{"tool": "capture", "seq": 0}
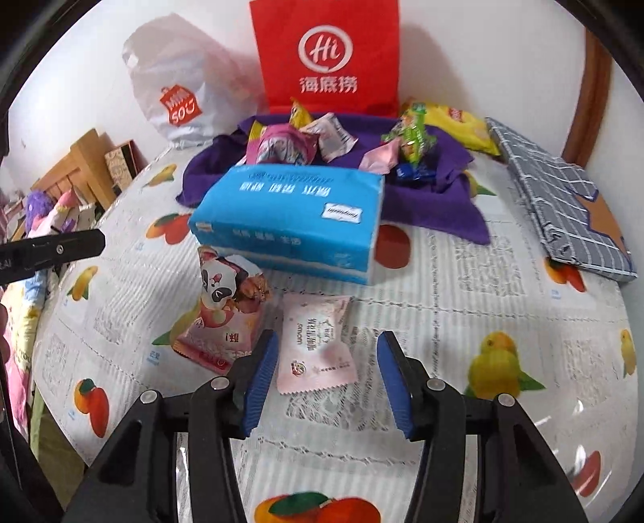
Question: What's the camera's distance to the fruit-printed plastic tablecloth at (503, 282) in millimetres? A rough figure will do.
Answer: 193

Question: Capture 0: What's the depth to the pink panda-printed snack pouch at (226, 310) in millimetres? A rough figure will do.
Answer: 144

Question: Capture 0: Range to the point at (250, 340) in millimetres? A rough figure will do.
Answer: 153

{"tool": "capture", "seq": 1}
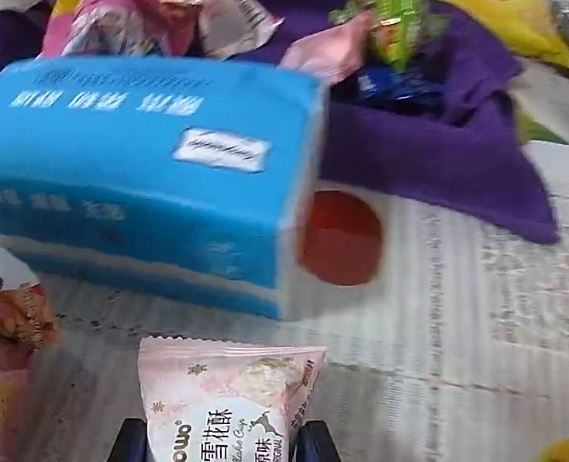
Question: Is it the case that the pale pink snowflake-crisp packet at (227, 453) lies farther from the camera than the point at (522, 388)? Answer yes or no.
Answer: No

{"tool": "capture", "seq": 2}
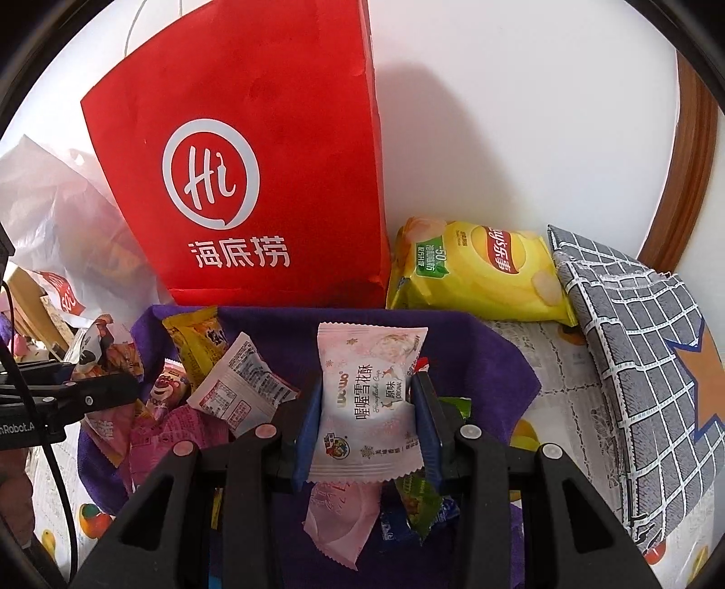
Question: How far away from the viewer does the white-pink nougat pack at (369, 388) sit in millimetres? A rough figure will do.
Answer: 103

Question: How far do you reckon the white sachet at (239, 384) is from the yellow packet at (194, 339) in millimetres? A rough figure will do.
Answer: 50

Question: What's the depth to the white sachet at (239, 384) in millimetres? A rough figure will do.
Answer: 168

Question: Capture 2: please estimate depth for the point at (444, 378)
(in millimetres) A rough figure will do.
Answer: 191

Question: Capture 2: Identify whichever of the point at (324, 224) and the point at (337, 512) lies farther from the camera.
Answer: point at (324, 224)

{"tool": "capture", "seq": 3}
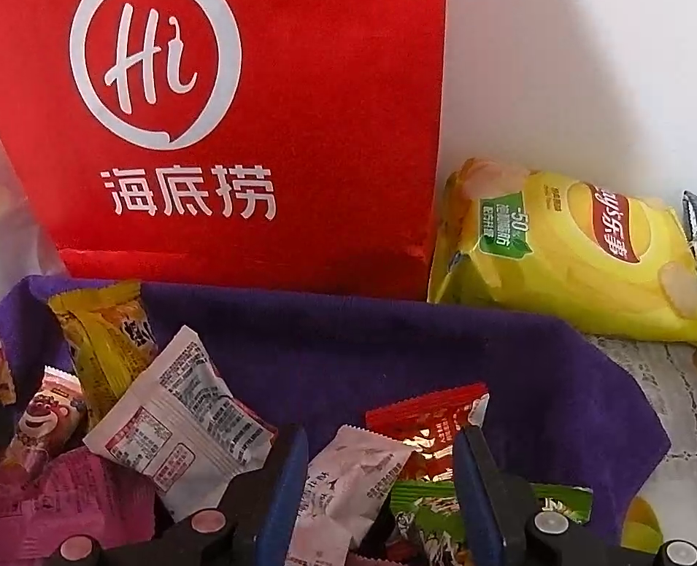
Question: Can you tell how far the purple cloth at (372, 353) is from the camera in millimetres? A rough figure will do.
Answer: 215

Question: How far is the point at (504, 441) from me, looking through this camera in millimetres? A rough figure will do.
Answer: 177

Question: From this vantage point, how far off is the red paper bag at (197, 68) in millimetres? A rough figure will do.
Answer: 149

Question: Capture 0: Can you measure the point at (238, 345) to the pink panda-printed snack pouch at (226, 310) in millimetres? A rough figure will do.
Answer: 24

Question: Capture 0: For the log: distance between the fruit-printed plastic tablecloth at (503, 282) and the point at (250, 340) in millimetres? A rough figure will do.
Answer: 225

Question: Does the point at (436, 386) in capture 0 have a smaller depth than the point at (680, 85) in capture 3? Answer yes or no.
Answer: Yes

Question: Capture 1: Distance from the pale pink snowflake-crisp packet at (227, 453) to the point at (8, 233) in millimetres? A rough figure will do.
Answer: 124

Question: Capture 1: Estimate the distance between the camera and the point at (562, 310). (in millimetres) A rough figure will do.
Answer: 181

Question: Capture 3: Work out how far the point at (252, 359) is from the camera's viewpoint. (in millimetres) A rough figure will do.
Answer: 226

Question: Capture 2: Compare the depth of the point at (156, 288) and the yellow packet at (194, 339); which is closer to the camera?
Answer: yellow packet at (194, 339)

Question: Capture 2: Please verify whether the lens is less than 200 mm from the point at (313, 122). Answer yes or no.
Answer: Yes

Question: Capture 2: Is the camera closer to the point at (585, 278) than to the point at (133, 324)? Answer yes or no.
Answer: Yes

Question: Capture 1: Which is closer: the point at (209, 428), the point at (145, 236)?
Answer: point at (209, 428)

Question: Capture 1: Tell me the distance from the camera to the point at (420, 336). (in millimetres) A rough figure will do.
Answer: 170

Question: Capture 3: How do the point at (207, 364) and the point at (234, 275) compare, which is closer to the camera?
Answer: point at (207, 364)

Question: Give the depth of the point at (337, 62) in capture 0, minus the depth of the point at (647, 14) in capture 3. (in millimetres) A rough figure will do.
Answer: 71

